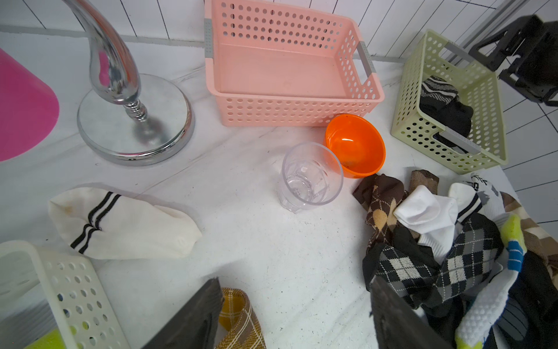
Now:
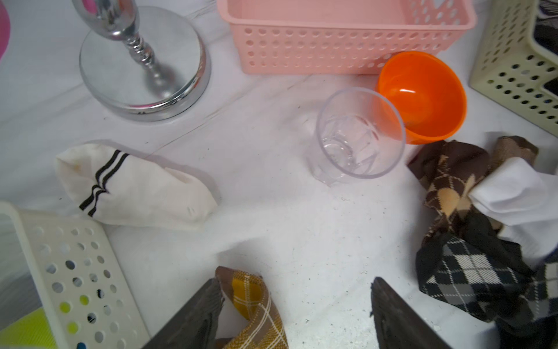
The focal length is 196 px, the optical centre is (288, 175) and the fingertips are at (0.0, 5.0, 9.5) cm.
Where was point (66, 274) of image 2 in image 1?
[70, 302]
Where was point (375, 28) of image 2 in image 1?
[320, 100]
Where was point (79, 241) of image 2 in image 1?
[76, 274]
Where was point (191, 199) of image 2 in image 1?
[179, 231]
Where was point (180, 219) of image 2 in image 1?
[168, 250]
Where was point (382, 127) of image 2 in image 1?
[328, 168]
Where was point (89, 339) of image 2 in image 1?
out of view
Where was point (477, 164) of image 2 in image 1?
[396, 191]
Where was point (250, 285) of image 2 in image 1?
[233, 298]
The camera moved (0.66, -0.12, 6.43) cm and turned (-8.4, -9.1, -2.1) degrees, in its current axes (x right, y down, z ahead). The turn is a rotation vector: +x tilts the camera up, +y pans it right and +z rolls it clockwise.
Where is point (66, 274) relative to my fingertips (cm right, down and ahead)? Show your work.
In image 1: (70, 302)
Lens distortion: small
Corrected for the turn = (70, 302) rotated by (8.4, 9.1, 2.1) degrees = (138, 245)
Parallax in x = 138 - 66 = 72 px
Pixels from centre = 138 - 288 = -150 px
Depth = (focal length · move right - pixels from centre · move ahead) / parallax = (196 · 0.66 - (-150) · 6.43) / 72 = (129.36 - (-964.5)) / 72 = 1093.86 / 72 = 15.2 cm
Right of the camera ≈ -17.2 cm
Down from the camera ≈ 7.2 cm
From the fingertips = (right, down, depth) - fingertips = (-17.2, 7.2, 15.2) - (0.0, 5.0, 9.5) = (-17.2, 2.2, 5.7) cm
Between the fingers? no
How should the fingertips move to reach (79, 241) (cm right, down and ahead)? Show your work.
In image 1: (76, 274)
Lens distortion: small
Corrected for the turn = (76, 274) rotated by (8.4, 9.1, 2.1) degrees = (140, 224)
Parallax in x = 140 - 79 = 61 px
Pixels from centre = 140 - 288 = -148 px
Depth = (focal length · move right - pixels from centre · move ahead) / parallax = (196 · 0.66 - (-148) · 6.43) / 61 = (129.36 - (-951.64)) / 61 = 1081 / 61 = 17.7 cm
Right of the camera ≈ -18.9 cm
Down from the camera ≈ 5.6 cm
From the fingertips = (right, down, depth) - fingertips = (-18.9, 5.6, 17.7) - (0.0, 5.0, 9.5) = (-18.9, 0.6, 8.2) cm
Between the fingers? no
